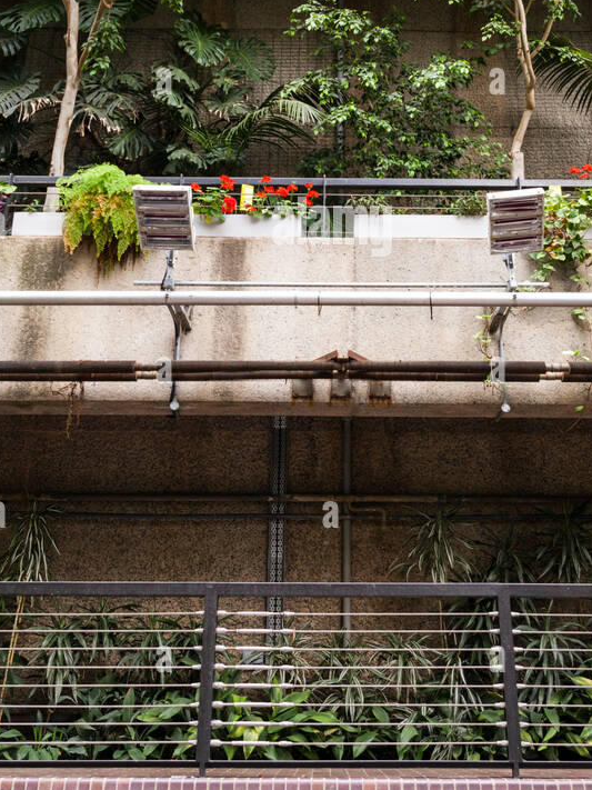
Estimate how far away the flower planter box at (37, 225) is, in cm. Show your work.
Edge pixels: (11, 224), (63, 224)
Real span ≈ 34.8 cm
Span in the image = 63 - 11 = 52 px
Focal length ≈ 1000 px
Distance = focal length · real span / span in the image = 1000 · 34.8 / 52 = 669.2 cm
